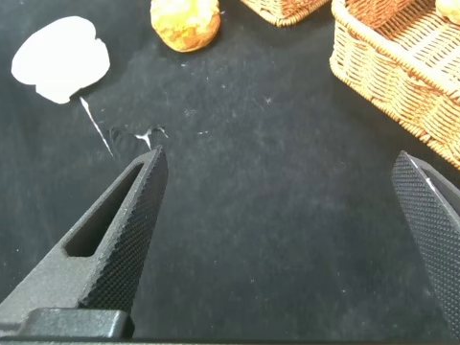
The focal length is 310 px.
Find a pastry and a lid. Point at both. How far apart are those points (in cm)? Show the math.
Pastry: pixel (185, 22), depth ≈ 33.8 cm
Lid: pixel (60, 58), depth ≈ 35.1 cm
Difference across the image ≈ 14.9 cm
Depth difference = 35.1 − 33.8 = 1.3 cm
Straight-line distance = √(difference across the image² + depth difference²) = √(14.9² + 1.3²) = 15.0 cm
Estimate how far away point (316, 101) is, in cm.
30.2
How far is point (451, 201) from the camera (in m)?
0.094
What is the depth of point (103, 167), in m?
0.315
